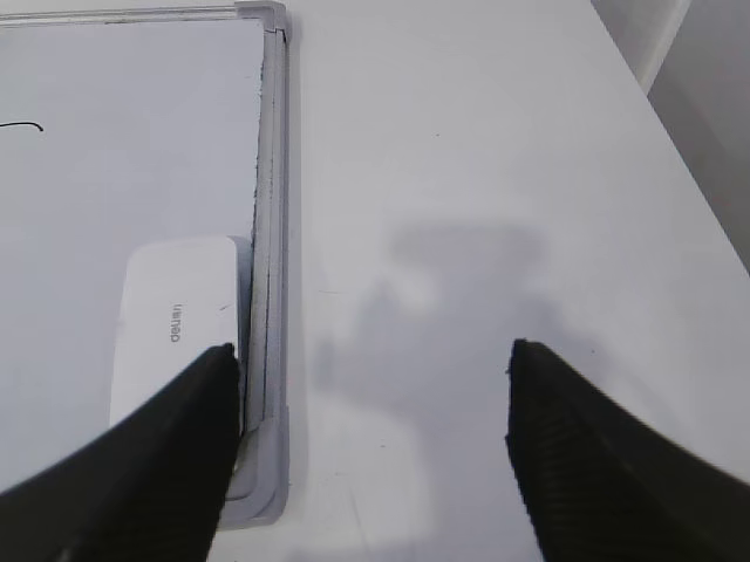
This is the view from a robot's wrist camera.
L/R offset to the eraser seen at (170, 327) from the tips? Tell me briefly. 0.099 meters left or so.
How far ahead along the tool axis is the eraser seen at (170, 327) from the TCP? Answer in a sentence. I'd say 0.155 meters.
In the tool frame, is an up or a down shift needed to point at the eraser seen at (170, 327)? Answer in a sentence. The gripper should go down.
